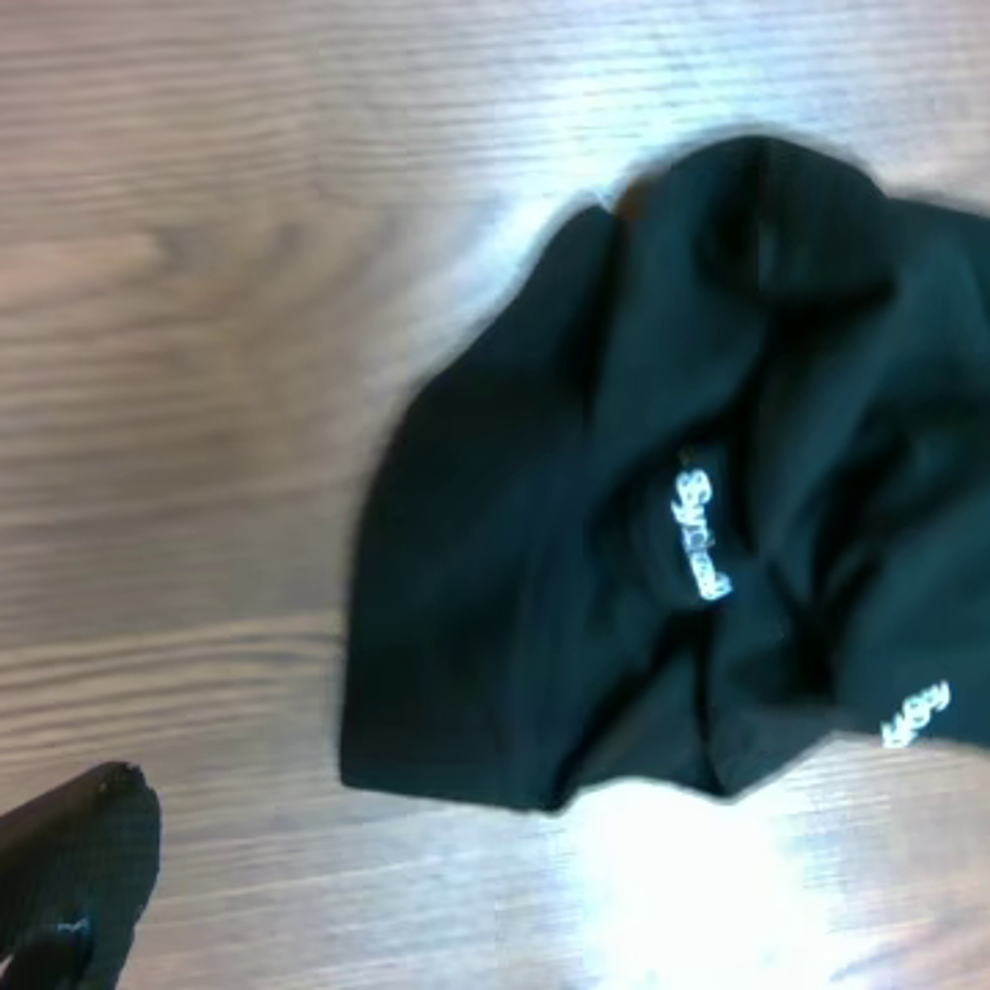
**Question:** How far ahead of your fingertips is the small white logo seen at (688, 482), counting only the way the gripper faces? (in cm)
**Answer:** 16.1

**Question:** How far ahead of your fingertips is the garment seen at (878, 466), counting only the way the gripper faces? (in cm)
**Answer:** 16.7

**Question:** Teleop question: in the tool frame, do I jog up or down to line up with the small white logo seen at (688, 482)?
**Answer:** down

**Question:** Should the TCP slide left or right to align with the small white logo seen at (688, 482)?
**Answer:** right

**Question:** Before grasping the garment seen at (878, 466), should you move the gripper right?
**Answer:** yep

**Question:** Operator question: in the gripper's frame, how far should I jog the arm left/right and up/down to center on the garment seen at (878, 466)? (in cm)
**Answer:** right 8.5, down 3.4

